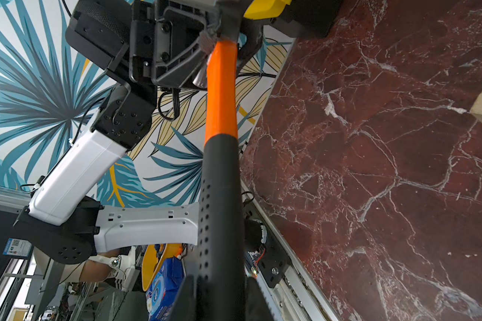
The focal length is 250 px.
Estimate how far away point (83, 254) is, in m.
0.403
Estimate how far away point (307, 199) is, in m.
0.479
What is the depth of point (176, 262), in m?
0.857
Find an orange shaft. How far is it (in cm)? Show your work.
Pixel: (221, 88)
Endpoints: (208, 92), (235, 92)
Size in the image = 235 - 208 = 27 px
Physical size ≈ 1.4 cm
Distance = focal length · physical size / size in the image = 250 · 1.4 / 27 = 13.0 cm
